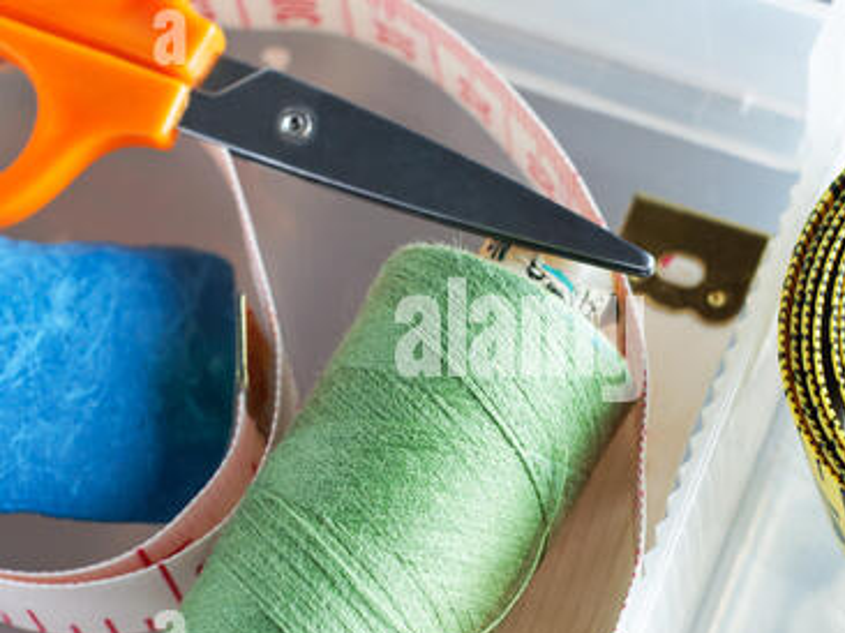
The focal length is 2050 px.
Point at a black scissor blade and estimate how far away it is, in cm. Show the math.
Pixel: (389, 167)
Endpoints: (195, 93), (652, 269)
Size in the image = √((652 - 195)² + (269 - 93)²) = 490 px
Physical size ≈ 5.4 cm
Depth = focal length · physical size / size in the image = 2050 · 5.4 / 490 = 22.6 cm
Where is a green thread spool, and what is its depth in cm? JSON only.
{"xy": [407, 490], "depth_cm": 21.6}
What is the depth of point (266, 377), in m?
0.251
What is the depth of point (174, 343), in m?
0.253
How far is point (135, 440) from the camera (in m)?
0.247
